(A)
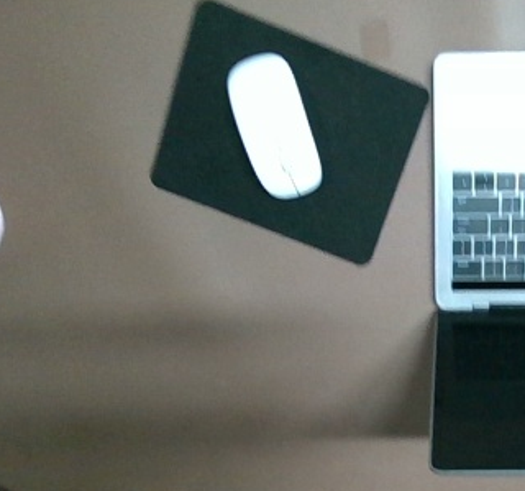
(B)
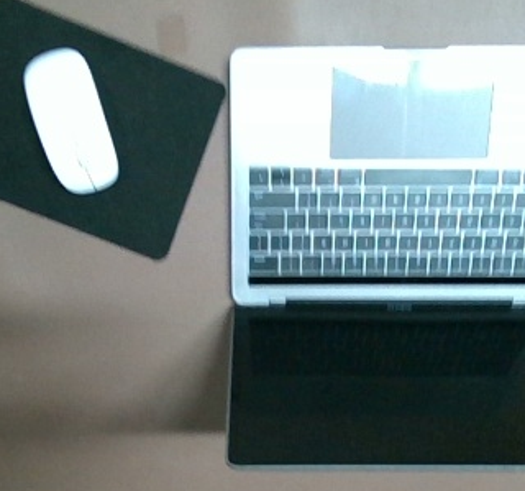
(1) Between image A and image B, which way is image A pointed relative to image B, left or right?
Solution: Left
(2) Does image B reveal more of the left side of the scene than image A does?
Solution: No
